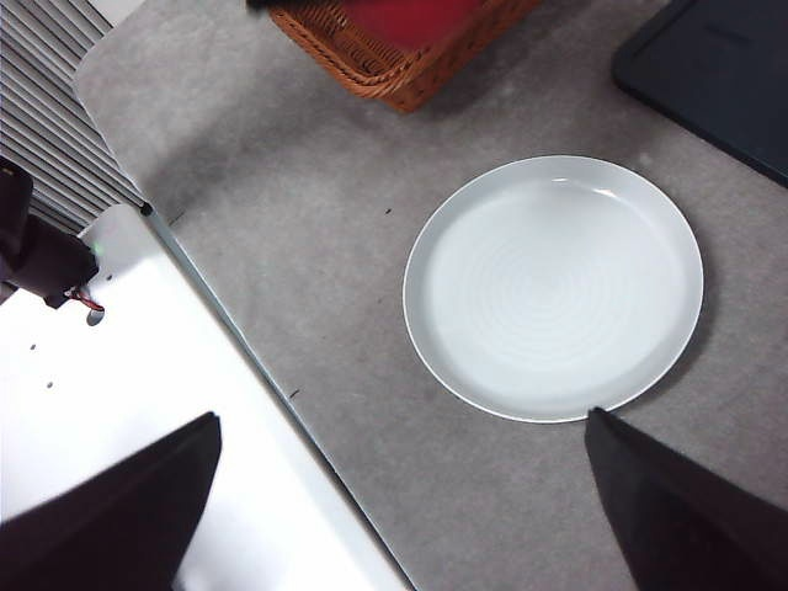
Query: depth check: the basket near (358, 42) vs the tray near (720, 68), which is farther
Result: basket
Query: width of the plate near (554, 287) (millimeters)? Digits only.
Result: 187
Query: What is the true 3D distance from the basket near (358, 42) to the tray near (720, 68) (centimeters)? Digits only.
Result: 30.5
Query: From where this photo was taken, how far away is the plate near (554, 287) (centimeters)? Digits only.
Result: 36.8
